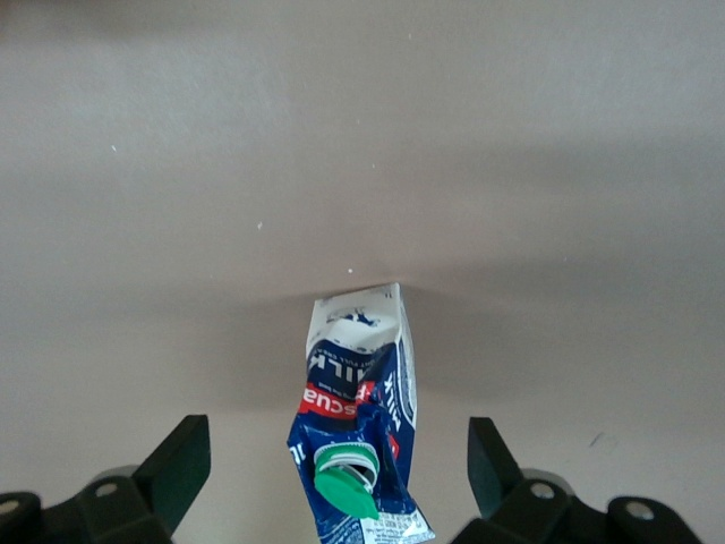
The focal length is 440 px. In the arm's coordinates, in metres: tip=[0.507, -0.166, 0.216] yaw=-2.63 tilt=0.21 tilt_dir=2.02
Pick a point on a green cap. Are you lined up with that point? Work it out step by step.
Green cap: pixel (346, 487)
Going straight down, the gripper lands at: (357, 271)
Error right in the picture: about 0.001 m
Error up in the picture: about -0.039 m
Picture right, in the arm's axes = (cos(yaw), sin(yaw)) = (cos(-2.63), sin(-2.63)) = (-0.872, -0.490)
Picture up, in the arm's axes = (-sin(yaw), cos(yaw)) = (0.490, -0.872)
Move = error right * picture right + error up * picture up = 0.001 * (-0.872, -0.490) + (-0.039) * (0.490, -0.872) = (-0.020, 0.034) m
Goal = tip + move = (0.507, -0.166) + (-0.020, 0.034) = (0.487, -0.132) m
Length of the move = sqrt((-0.020)^2 + 0.034^2) = 0.039 m
Lined up (within 0.02 m)? 0.039 >= 0.02, so no
